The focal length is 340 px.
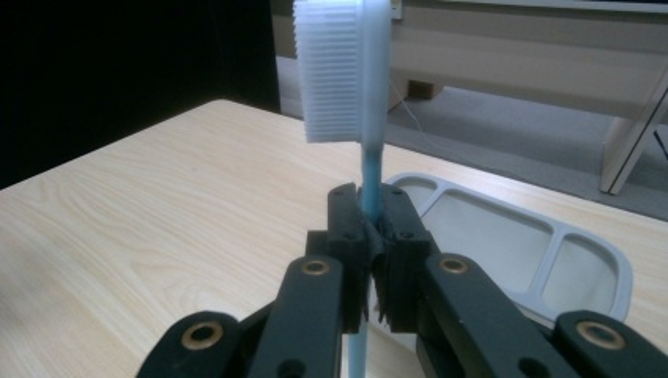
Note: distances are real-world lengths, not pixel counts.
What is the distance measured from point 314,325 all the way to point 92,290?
1.179 ft

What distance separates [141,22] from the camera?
3.701 feet

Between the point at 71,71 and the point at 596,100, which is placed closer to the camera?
the point at 71,71

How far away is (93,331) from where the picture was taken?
0.945 ft

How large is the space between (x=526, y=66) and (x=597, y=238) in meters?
1.42

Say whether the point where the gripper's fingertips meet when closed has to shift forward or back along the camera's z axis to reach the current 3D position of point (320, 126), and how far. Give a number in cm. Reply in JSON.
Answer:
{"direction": "back", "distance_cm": 2.8}

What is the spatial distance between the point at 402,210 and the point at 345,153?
1.384 feet

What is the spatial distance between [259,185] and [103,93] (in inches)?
36.94

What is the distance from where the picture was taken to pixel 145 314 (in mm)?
300

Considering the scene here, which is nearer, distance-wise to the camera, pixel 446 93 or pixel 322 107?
pixel 322 107

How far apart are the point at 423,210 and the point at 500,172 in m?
1.54

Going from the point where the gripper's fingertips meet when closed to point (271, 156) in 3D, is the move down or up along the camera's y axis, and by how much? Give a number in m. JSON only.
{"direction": "up", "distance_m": 0.054}

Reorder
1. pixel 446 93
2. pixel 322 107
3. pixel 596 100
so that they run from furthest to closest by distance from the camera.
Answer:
pixel 446 93 → pixel 596 100 → pixel 322 107

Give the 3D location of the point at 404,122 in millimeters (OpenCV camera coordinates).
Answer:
(416, -394, 2023)

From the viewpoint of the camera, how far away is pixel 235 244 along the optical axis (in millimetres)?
365

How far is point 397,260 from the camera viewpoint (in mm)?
76

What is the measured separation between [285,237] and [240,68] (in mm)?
1263

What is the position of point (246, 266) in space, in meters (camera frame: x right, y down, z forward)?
(-0.086, 0.077, 0.339)

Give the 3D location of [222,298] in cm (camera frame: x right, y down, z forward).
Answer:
(-10.1, 10.0, 31.0)

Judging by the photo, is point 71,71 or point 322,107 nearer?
point 322,107

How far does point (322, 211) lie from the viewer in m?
0.40

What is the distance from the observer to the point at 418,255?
0.08 m

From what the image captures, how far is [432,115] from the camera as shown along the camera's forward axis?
2073mm

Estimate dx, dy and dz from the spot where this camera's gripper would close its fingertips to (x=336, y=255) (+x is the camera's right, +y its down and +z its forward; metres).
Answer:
(-0.008, 0.009, -0.035)

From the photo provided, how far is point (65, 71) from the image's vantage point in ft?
3.14

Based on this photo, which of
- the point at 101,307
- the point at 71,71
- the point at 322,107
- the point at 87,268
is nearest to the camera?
the point at 322,107

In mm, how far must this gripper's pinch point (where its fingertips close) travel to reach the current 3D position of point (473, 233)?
174
